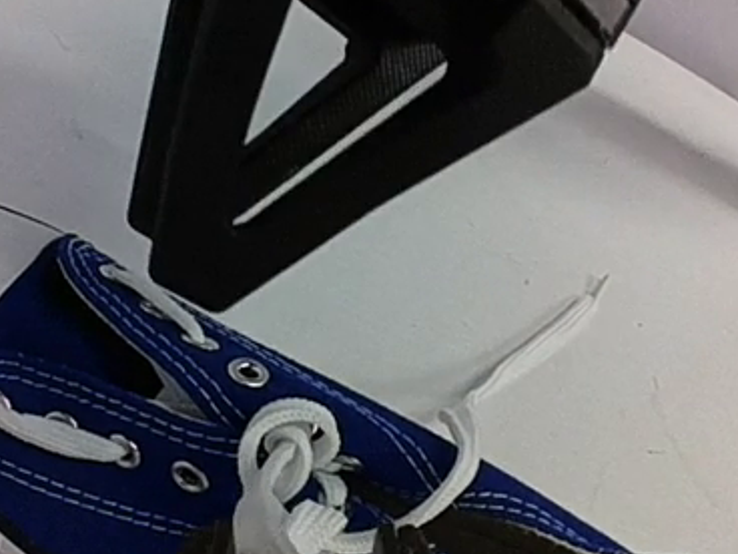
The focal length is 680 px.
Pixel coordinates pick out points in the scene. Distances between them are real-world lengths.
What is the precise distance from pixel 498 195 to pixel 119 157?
177 millimetres

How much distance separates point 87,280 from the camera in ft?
0.536

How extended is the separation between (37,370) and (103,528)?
0.134 feet

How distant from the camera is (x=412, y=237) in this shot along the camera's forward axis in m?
0.287

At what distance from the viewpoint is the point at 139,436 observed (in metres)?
0.146

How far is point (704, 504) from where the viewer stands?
246 millimetres

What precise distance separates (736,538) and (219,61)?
0.870 feet

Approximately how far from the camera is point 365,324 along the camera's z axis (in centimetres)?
25.1

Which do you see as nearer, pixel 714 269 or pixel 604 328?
pixel 604 328

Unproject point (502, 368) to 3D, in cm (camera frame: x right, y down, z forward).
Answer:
(5.1, 3.5, 25.8)

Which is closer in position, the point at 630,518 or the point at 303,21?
the point at 630,518

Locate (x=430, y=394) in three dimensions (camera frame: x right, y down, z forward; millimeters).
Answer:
(22, 42, 240)

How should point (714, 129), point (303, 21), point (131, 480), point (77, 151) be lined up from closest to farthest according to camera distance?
point (131, 480)
point (77, 151)
point (303, 21)
point (714, 129)

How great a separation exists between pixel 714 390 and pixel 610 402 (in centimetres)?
6.7

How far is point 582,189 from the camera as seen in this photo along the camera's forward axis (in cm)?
35.5

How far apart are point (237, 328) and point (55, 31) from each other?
0.626 ft

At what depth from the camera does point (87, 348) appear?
158 millimetres

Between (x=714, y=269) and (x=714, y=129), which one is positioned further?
(x=714, y=129)

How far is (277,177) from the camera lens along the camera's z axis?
0.393ft

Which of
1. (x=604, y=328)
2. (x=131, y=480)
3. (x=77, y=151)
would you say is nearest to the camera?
(x=131, y=480)

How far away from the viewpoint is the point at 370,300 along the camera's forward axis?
0.259 metres

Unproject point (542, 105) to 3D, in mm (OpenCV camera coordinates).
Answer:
(29, -28, 108)

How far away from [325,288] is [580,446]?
0.114 meters
